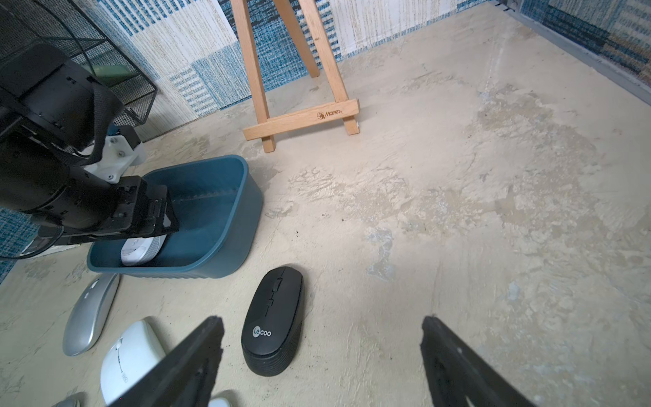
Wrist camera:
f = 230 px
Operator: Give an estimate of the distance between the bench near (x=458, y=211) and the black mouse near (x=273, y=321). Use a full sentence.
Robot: A string stretched from the bench to the black mouse would measure 0.227 meters.
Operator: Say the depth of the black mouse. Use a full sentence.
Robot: From where the picture was taken, the black mouse is about 0.229 meters away.
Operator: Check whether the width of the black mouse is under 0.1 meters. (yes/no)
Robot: yes
